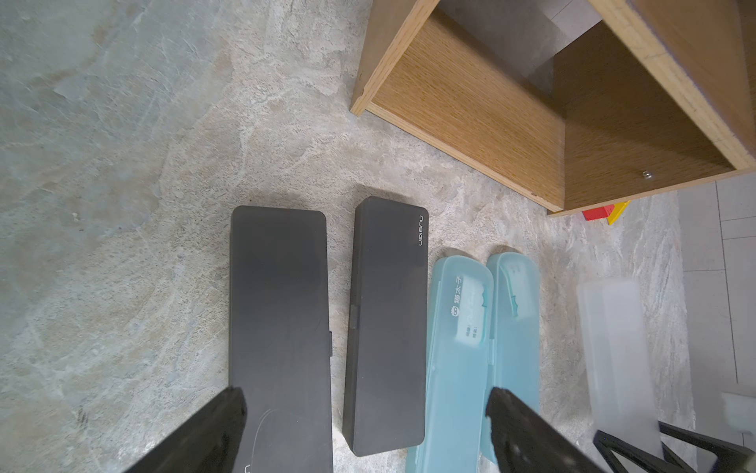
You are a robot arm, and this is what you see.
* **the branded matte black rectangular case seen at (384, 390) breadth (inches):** 2.8
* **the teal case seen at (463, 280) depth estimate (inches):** 10.7
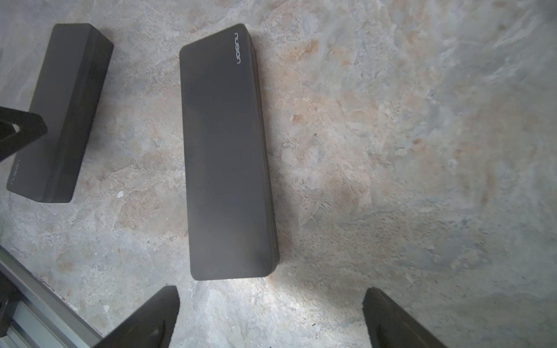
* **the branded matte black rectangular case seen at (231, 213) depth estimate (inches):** 6.2
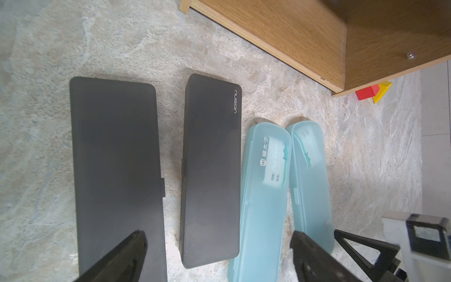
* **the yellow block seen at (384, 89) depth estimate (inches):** 14.0
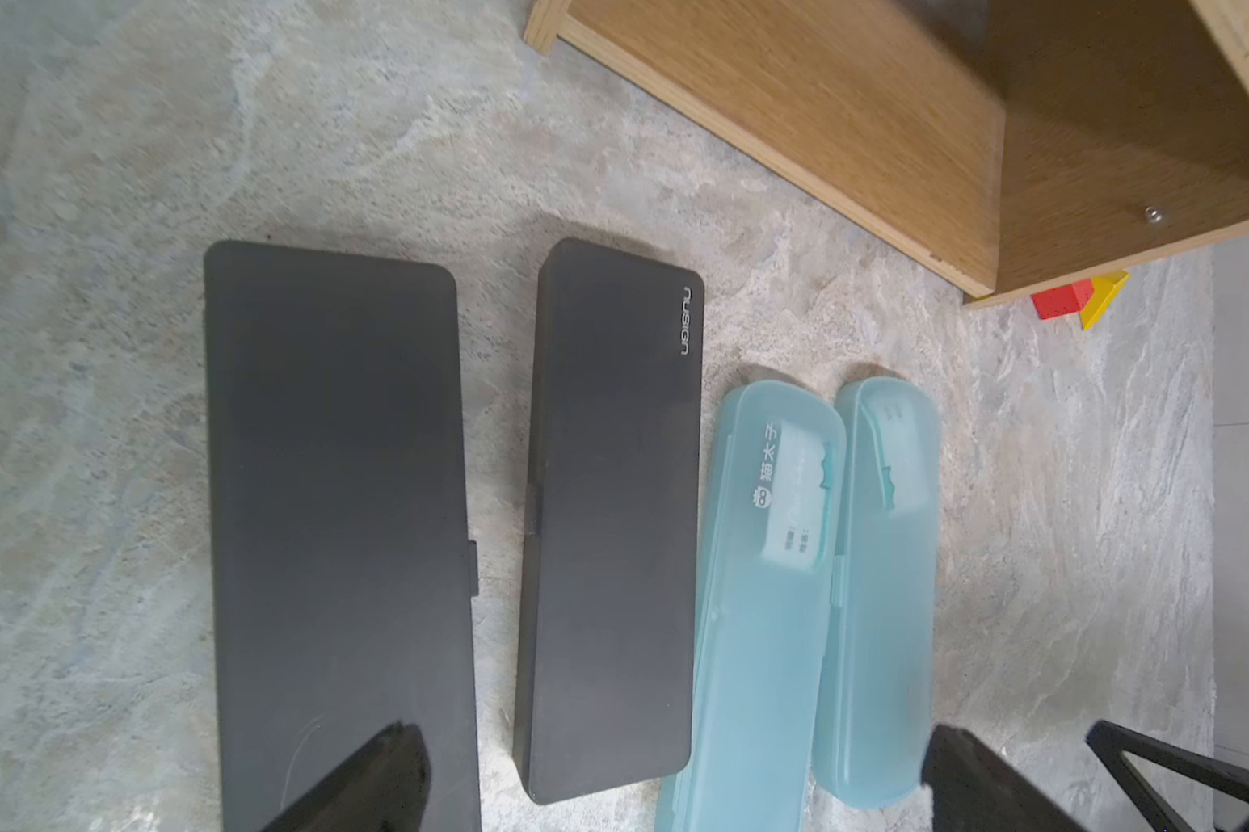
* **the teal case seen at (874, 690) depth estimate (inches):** 11.3
